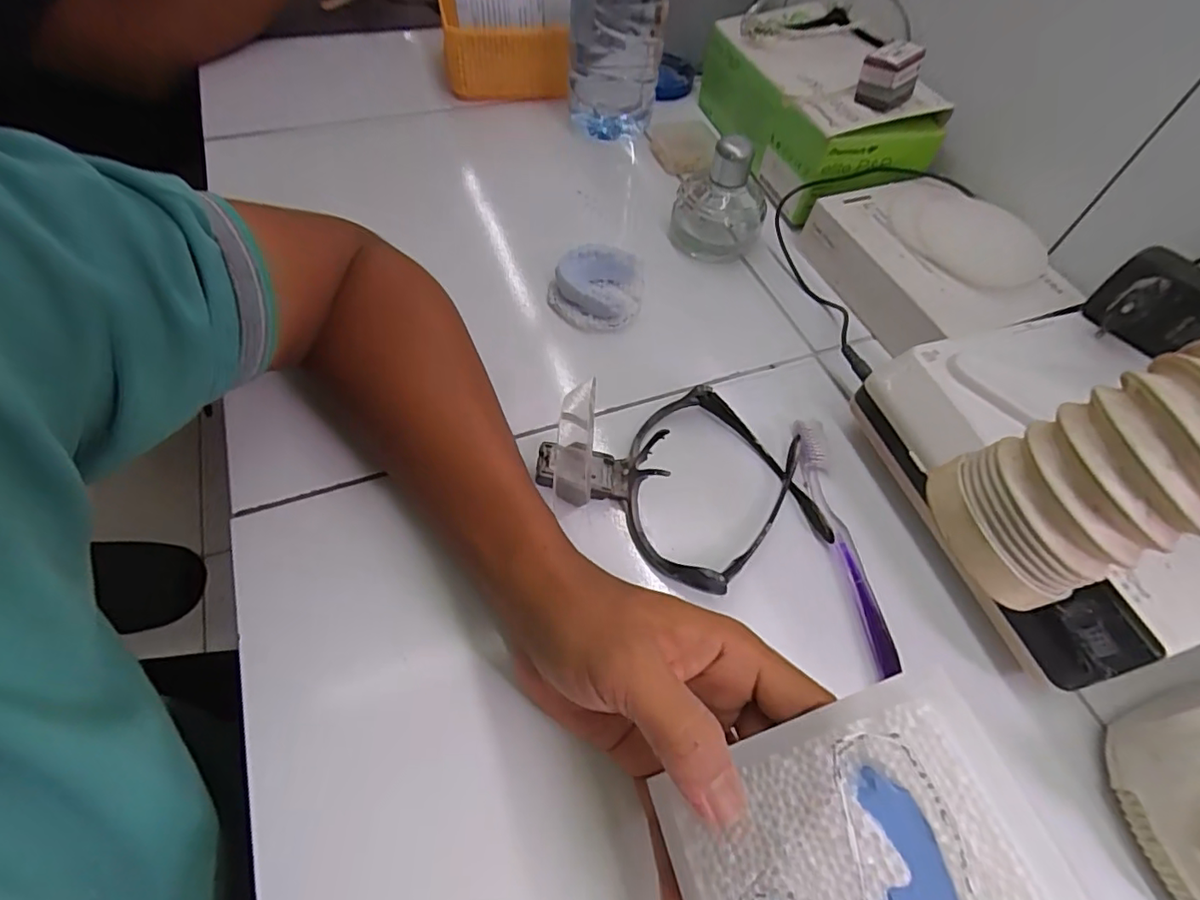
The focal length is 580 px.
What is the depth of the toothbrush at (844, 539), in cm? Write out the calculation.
Edge pixels: (801, 421), (888, 679)
Real size across the line of sight ≈ 16.2 cm
Apparent size = sqrt((888 - 801)^2 + (679 - 421)^2) = 272 px
Depth = focal length * real size / apparent size = 580 * 16.2 / 272 = 34.5 cm
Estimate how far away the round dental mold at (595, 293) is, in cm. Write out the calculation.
Edge pixels: (548, 288), (642, 288)
Real size across the line of sight ≈ 7.1 cm
Apparent size = 642 - 548 = 94 px
Depth = focal length * real size / apparent size = 580 * 7.1 / 94 = 43.8 cm
